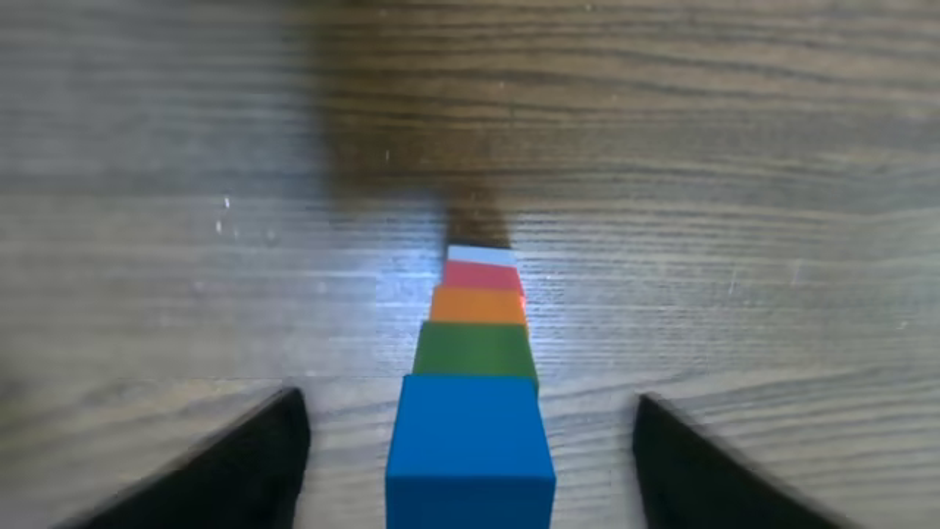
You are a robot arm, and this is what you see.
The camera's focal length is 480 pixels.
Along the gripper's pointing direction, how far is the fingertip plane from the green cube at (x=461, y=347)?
1.7 centimeters

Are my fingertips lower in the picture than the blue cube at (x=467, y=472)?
no

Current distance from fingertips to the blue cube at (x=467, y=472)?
2.6 centimeters

